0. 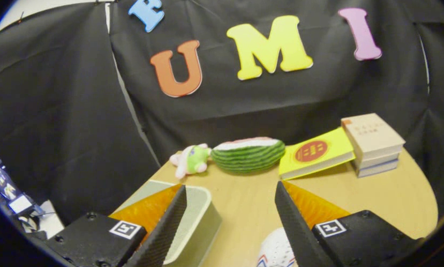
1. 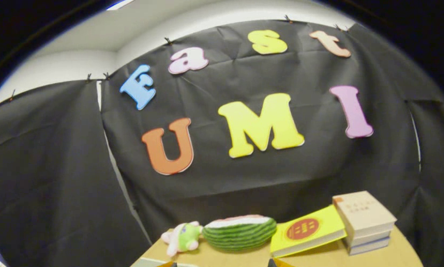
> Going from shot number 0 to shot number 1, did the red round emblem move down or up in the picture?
down
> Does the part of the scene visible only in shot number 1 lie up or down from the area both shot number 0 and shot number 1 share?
up
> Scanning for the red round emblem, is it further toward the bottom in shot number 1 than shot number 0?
yes
